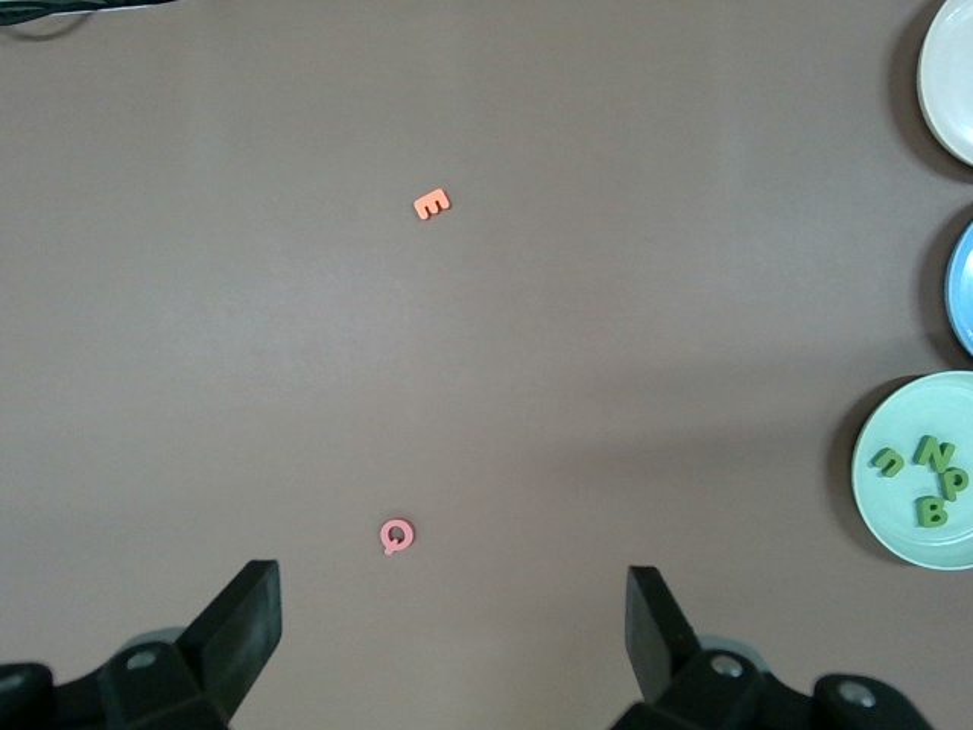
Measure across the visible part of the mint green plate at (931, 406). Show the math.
Physical size ~ 17.9 cm
Opposite edges: (912, 382), (912, 561)
Apparent size = 561 - 382 = 179 px
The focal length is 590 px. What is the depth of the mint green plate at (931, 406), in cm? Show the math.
Depth = focal length * physical size / apparent size = 590 * 17.9 / 179 = 59.0 cm
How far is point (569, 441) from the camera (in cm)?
59.8
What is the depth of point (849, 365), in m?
0.594
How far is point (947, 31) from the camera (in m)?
0.563
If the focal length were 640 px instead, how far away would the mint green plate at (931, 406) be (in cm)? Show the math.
Depth = focal length * physical size / apparent size = 640 * 17.9 / 179 = 64.0 cm
